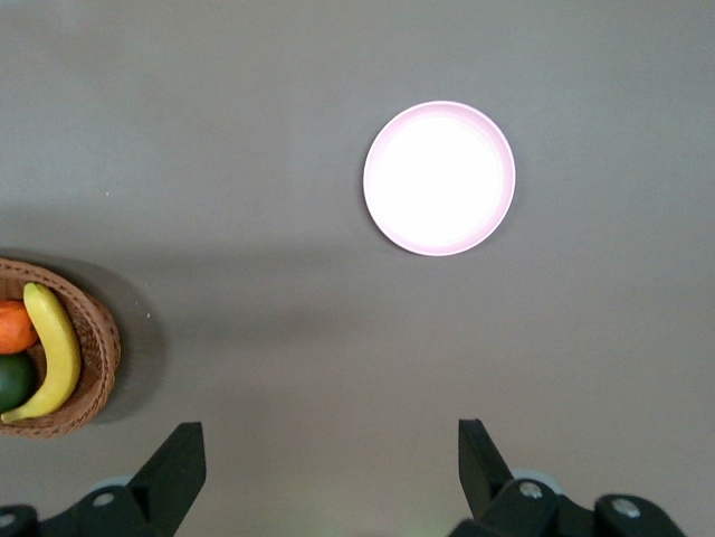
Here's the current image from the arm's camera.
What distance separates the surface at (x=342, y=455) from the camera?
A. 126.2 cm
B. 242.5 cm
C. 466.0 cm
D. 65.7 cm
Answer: D. 65.7 cm
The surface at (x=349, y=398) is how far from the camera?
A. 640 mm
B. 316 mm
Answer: A. 640 mm
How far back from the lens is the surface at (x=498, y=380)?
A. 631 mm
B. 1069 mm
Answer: A. 631 mm
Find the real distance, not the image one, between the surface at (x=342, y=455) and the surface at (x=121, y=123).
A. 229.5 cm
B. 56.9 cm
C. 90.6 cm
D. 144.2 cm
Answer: B. 56.9 cm
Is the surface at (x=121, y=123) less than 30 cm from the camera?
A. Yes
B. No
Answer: B. No
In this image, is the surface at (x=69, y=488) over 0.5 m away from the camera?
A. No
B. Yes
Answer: B. Yes
